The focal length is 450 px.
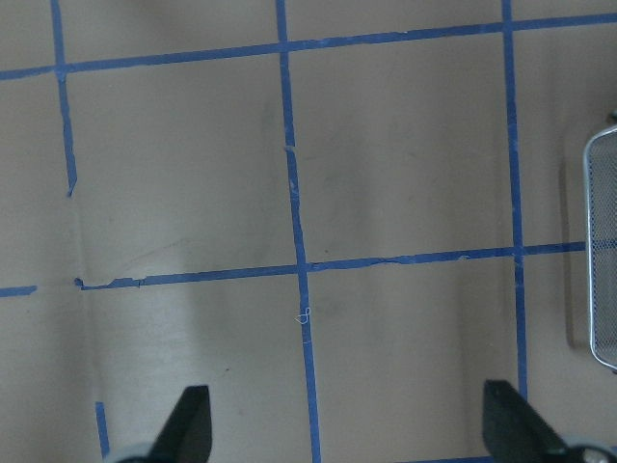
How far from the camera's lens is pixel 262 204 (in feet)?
1.626

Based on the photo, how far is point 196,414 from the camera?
129 mm

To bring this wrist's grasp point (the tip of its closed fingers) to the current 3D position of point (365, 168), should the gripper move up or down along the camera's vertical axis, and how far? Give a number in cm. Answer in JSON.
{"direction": "up", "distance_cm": 12.7}

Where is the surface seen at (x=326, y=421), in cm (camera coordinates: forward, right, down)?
(51.5, 1.8, 21.7)

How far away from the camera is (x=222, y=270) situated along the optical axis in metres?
0.503

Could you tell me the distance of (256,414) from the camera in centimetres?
51.6

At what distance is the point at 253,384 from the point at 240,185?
0.227m

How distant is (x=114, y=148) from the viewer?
1.621 ft

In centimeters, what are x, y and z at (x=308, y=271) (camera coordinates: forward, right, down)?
(50.1, -0.3, 4.5)

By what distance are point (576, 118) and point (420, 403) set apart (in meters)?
0.356

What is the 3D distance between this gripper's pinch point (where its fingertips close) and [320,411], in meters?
0.384

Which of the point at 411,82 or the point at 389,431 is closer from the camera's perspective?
the point at 411,82

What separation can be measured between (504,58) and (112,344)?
1.759 feet

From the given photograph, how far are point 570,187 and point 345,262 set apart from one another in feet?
0.842

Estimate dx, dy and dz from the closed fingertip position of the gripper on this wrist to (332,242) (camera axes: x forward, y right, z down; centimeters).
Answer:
(33.7, 1.2, -4.5)

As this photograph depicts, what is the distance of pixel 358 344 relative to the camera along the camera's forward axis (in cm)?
50.6

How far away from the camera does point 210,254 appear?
1.646ft

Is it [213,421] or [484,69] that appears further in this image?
[213,421]

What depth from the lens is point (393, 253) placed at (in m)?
0.497

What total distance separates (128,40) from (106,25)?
0.096 feet

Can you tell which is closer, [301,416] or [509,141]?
[509,141]

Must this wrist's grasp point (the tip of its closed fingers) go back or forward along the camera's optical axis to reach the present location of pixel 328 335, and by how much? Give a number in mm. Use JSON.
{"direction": "forward", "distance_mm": 346}

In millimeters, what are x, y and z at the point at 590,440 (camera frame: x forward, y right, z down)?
(508, 320, 238)

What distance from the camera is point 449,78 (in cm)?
47.9

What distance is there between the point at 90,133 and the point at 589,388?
626 mm
